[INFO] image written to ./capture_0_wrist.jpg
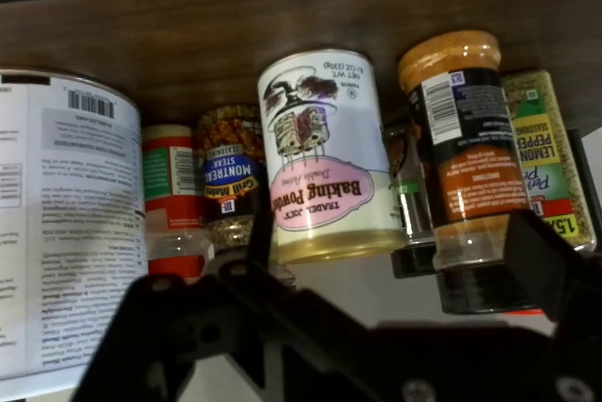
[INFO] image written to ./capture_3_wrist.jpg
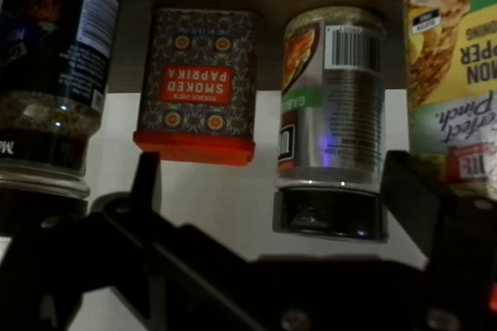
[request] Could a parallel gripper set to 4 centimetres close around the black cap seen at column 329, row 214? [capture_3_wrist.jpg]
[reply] yes
